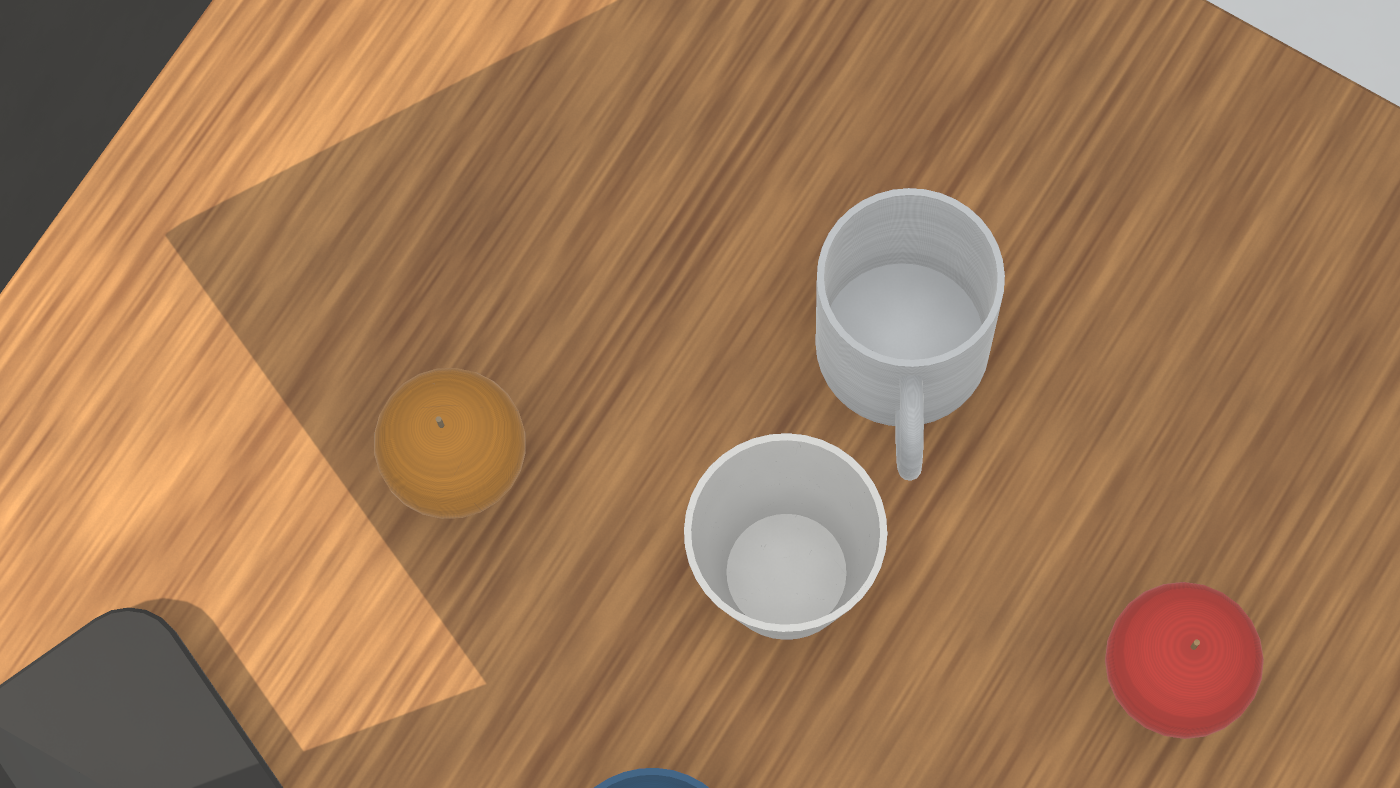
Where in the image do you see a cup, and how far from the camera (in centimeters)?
(785, 534), 125.1 centimeters

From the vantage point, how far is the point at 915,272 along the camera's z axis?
50.48 inches

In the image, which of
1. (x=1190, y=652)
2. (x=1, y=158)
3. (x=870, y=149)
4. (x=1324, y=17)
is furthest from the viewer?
(x=1324, y=17)

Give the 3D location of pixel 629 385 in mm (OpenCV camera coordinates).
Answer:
(-32, -4, 1276)

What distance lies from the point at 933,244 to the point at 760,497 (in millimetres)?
137

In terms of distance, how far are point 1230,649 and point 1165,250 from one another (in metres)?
0.20

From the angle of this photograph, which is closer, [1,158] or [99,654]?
[99,654]

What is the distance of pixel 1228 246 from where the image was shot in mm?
1285

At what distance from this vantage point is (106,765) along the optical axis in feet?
4.03

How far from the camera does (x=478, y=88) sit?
4.324 ft

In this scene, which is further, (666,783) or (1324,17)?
(1324,17)

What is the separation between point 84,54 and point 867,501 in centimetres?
60.2

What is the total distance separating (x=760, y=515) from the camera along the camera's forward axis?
4.098 ft

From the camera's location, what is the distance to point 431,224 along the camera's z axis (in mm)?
1301

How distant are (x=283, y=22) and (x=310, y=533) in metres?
0.25

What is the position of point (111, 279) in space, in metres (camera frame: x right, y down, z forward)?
(-0.272, -0.053, 1.299)

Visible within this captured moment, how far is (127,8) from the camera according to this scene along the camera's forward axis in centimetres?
157.2

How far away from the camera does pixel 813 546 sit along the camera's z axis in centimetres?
124.9
